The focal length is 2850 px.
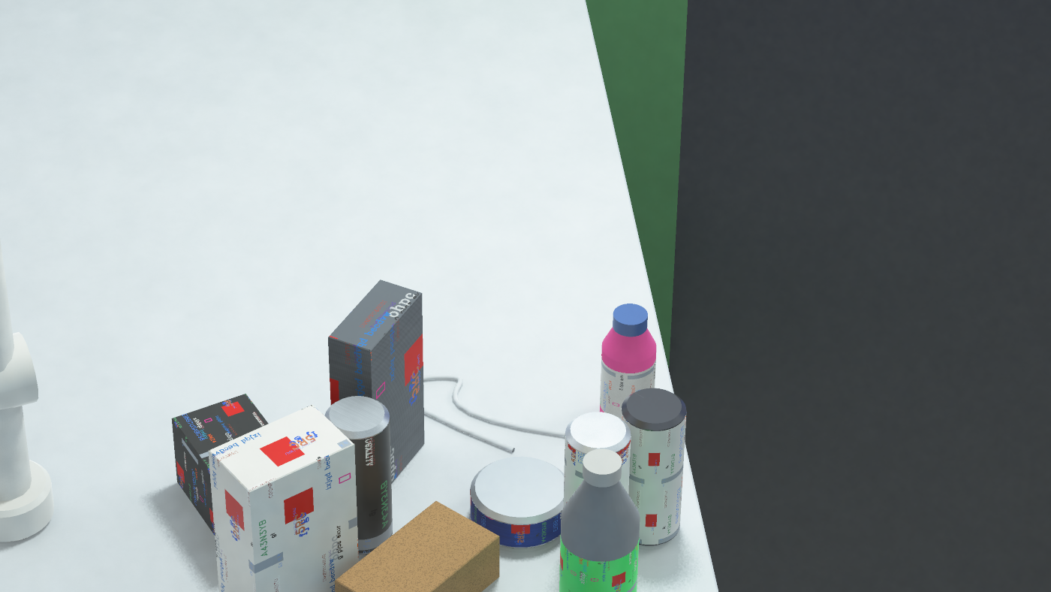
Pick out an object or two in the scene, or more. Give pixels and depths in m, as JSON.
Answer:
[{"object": "bottle", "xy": [600, 530], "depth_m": 2.195}]

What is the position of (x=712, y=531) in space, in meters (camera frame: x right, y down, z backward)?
(0.239, 0.300, -3.636)

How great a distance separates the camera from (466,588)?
231.9 cm

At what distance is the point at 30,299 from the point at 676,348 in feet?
4.75

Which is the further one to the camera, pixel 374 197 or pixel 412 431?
pixel 374 197

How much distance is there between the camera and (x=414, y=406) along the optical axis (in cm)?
244.4

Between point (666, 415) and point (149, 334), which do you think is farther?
point (149, 334)

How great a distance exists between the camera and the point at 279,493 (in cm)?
221.9

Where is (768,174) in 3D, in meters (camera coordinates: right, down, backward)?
(0.363, -0.181, -4.263)

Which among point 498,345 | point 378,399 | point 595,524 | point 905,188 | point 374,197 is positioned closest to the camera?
point 595,524

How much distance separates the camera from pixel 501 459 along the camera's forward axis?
2.42 meters

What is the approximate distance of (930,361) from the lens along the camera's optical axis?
3.91m

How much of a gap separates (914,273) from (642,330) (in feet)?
5.54

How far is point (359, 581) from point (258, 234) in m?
0.55

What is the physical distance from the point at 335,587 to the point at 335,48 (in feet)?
2.83

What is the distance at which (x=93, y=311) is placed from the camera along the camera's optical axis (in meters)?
2.63

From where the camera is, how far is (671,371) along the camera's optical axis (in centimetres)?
389.2

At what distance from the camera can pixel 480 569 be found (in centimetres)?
232.3
